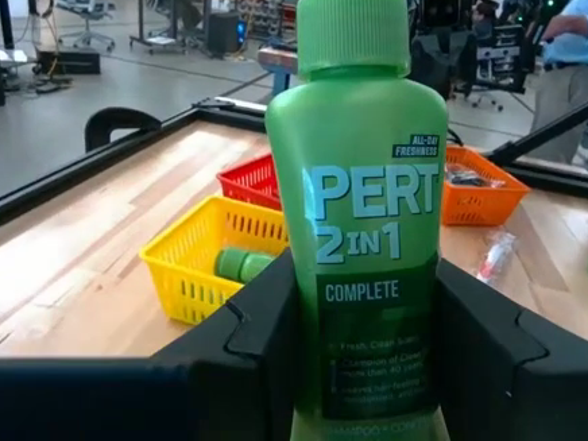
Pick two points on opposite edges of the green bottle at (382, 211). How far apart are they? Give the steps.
Real size ≈ 3.0 cm
Edge pixels: (283, 211), (438, 211)
Size in the image = 438 - 283 = 155 px
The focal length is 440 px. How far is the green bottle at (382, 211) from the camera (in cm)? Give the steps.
Distance from the camera = focal length × real size / size in the image = 440 × 3.0 / 155 = 8.5 cm
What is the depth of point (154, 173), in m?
0.65
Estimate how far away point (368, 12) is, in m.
0.08
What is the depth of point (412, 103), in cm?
8.1
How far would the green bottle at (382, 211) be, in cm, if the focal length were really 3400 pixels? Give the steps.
Distance from the camera = focal length × real size / size in the image = 3400 × 3.0 / 155 = 65.8 cm
